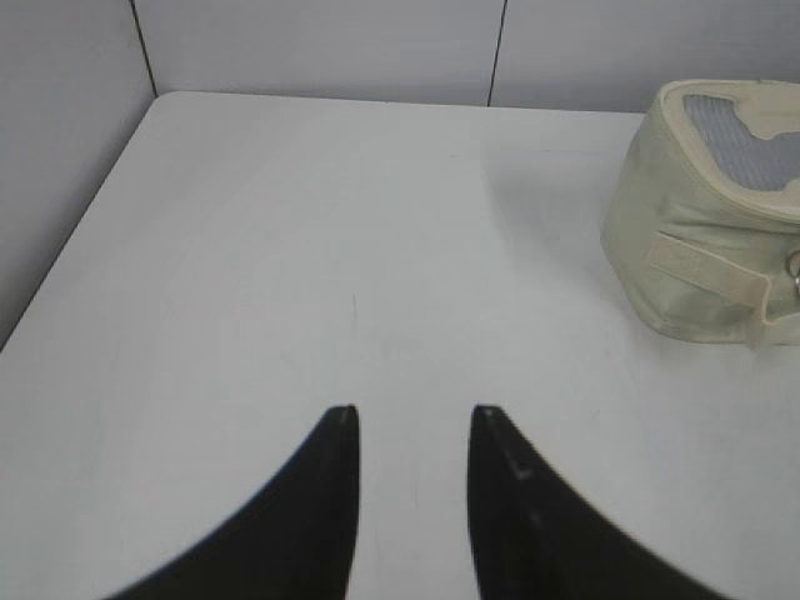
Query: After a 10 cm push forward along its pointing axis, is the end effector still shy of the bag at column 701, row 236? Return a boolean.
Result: true
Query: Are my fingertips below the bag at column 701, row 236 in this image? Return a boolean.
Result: True.
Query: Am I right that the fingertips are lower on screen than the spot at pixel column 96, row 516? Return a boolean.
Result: False.
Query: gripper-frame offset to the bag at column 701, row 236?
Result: You'd move 18.9 cm to the right, 4.0 cm down and 28.6 cm forward.
